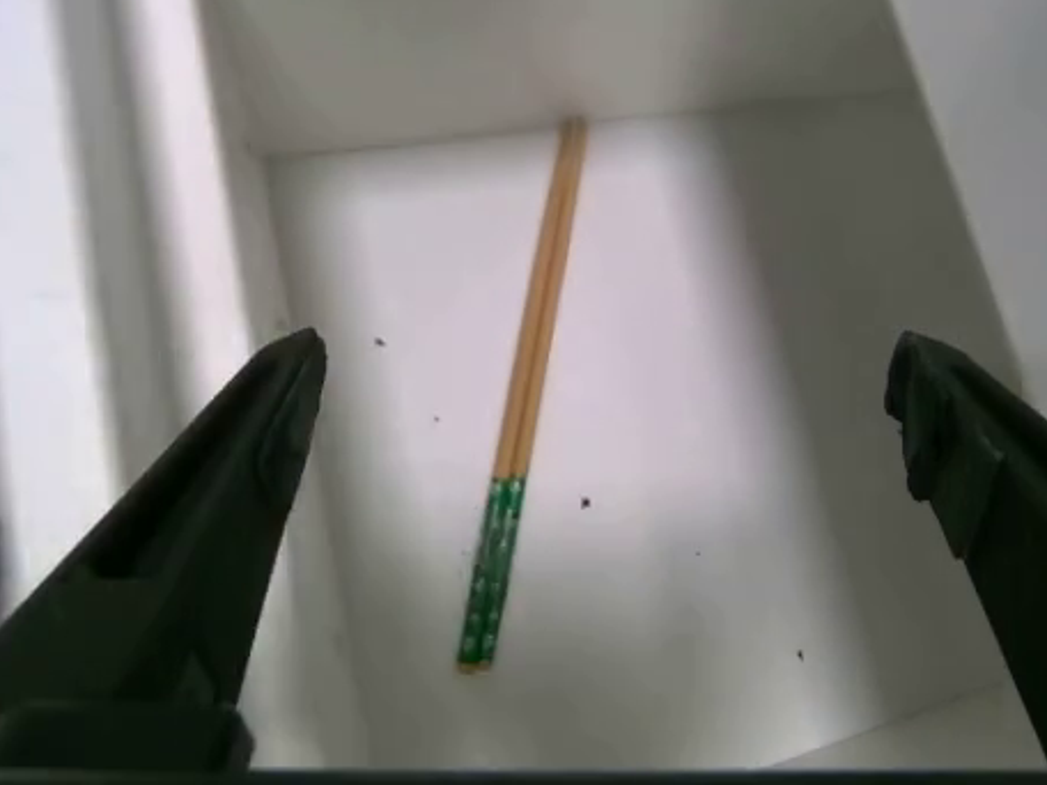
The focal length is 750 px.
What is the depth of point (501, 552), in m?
0.285
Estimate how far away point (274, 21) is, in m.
0.228
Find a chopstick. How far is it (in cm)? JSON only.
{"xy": [545, 288], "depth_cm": 30.3}
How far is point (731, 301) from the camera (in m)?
0.318
